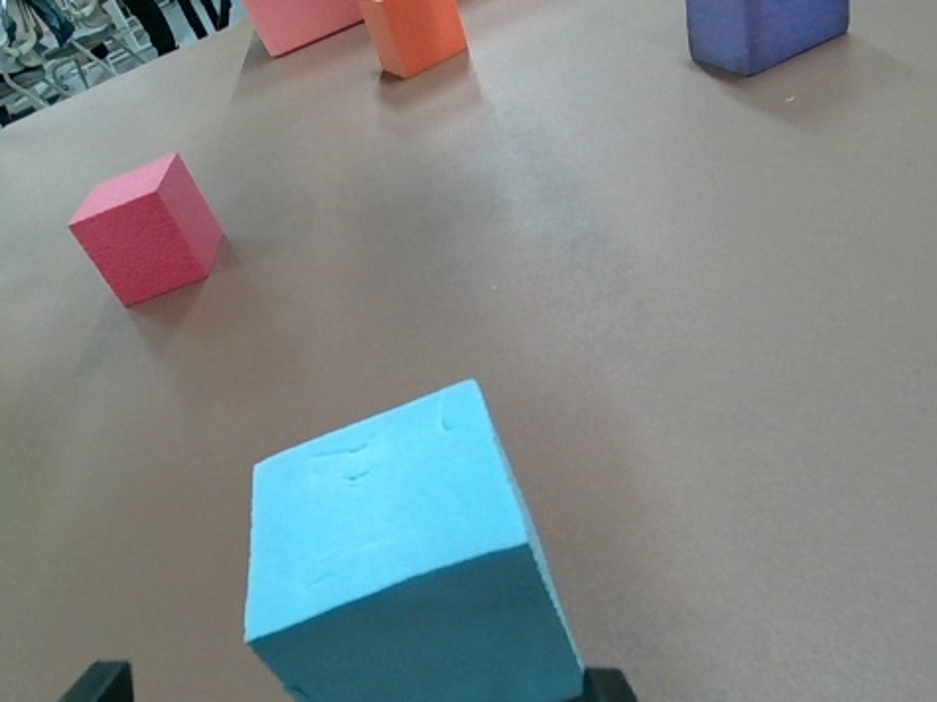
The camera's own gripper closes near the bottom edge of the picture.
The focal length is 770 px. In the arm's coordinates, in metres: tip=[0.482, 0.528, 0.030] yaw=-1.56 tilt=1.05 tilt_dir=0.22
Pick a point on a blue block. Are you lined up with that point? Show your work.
Blue block: at (403, 610)
Where the gripper would land, going straight down: (365, 683)
Gap right in the image ≈ 0.014 m
Gap up in the image ≈ 0.006 m
Image right, in the arm's axes = (cos(yaw), sin(yaw)) = (cos(-1.56), sin(-1.56)) = (0.011, -1.000)
Image up, in the arm's axes = (-sin(yaw), cos(yaw)) = (1.000, 0.011)
Move = gap right × image right + gap up × image up = 0.014 × (0.011, -1.000) + 0.006 × (1.000, 0.011) = (0.006, -0.014) m
Target = tip + move = (0.482, 0.528) + (0.006, -0.014) = (0.488, 0.514) m
Distance to move = √(0.006² + (-0.014)²) = 0.015 m
Lined up (within 0.02 m)? 0.015 < 0.02, so yes
